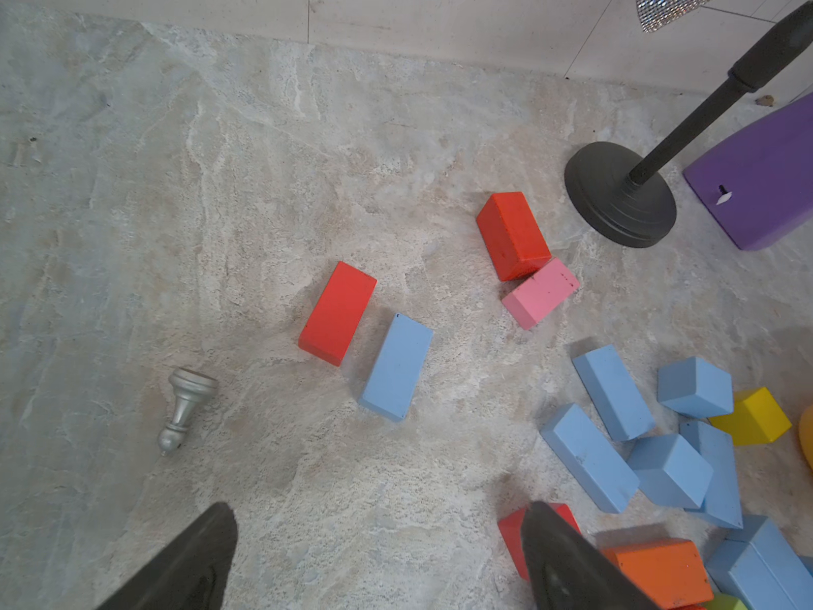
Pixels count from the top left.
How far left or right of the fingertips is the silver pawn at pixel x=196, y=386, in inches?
Left by 3.7 inches.
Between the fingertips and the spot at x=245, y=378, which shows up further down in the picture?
The fingertips.
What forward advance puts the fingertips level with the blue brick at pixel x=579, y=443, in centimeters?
9.5 centimeters.
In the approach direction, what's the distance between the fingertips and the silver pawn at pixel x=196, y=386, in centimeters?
7.8 centimeters.
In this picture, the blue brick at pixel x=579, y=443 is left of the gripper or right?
Right.
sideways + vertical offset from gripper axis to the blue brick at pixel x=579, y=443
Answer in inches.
Right by 4.9 inches, down by 2.9 inches.
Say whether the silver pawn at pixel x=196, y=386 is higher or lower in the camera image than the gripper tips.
Higher.
